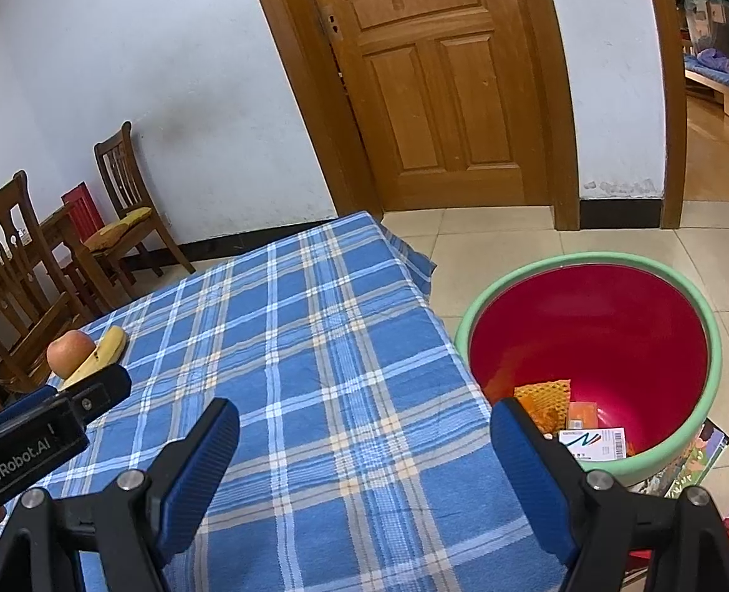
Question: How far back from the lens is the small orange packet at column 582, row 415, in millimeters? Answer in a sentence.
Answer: In camera coordinates, the small orange packet at column 582, row 415 has a depth of 413 mm.

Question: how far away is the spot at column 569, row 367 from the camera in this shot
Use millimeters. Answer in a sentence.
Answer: The camera is separated from the spot at column 569, row 367 by 425 mm.

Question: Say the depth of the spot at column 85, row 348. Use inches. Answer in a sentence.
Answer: The spot at column 85, row 348 appears at a camera distance of 16.1 in.

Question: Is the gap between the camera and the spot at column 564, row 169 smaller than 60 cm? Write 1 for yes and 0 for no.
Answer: 0

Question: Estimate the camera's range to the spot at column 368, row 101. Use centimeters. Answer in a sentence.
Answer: The distance between the lens and the spot at column 368, row 101 is 147.9 cm.

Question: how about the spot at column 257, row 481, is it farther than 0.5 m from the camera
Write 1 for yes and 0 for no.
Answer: 0

